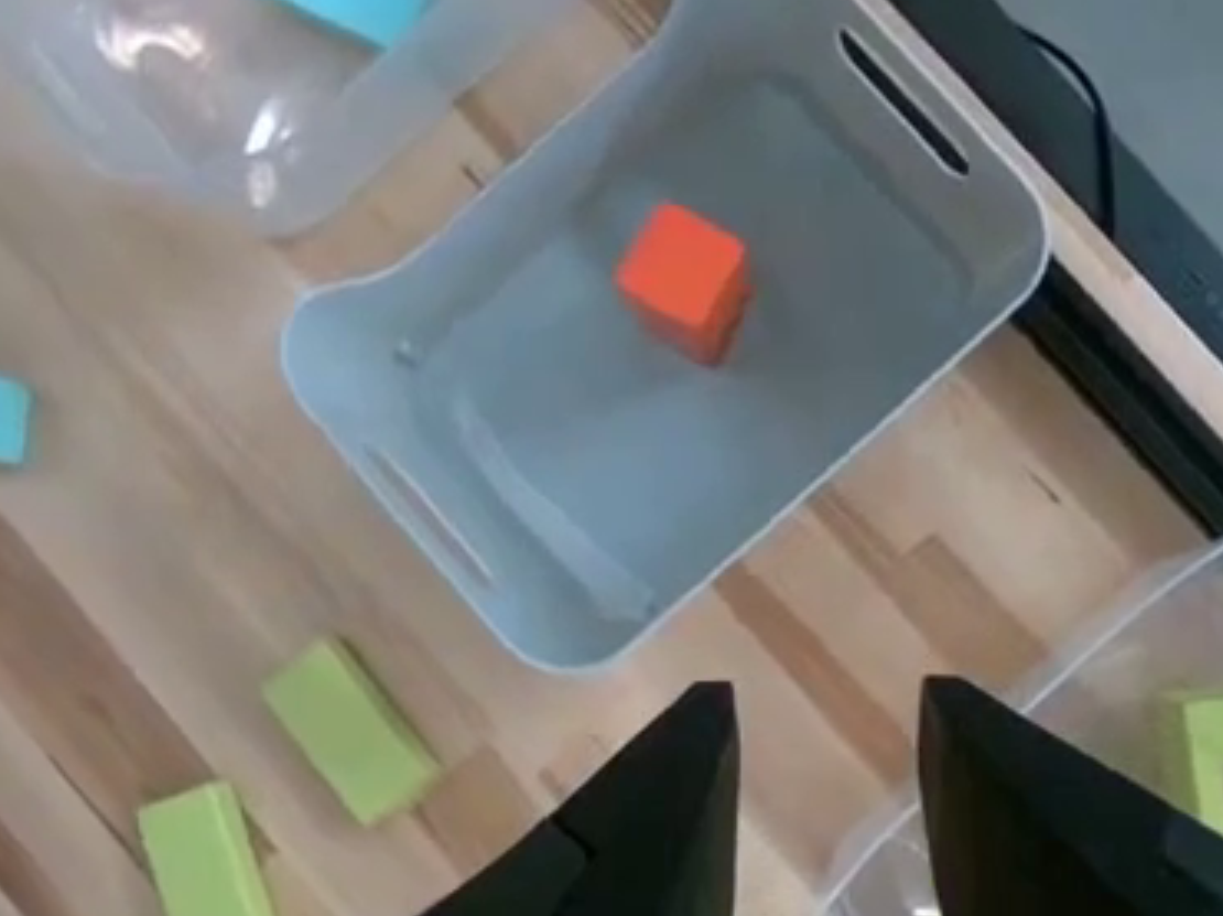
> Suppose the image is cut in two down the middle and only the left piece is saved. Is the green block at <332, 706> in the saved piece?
yes
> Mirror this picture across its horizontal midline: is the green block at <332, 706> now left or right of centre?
left
